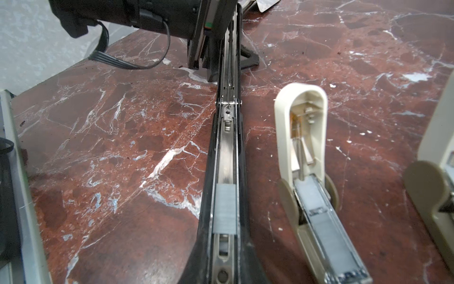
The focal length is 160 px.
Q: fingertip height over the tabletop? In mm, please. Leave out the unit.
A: 23
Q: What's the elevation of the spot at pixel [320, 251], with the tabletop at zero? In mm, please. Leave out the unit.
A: 16
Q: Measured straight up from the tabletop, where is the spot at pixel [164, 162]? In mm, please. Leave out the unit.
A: 0
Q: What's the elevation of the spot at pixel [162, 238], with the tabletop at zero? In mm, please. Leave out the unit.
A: 0
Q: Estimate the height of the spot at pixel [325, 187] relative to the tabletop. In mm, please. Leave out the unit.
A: 22
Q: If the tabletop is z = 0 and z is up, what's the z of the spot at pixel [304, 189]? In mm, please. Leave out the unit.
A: 22
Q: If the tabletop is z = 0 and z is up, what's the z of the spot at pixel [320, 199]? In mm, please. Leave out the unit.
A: 21
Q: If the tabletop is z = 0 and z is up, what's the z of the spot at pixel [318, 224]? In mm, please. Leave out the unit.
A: 19
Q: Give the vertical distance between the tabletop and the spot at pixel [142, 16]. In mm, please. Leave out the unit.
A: 92
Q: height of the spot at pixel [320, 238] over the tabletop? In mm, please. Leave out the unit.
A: 18
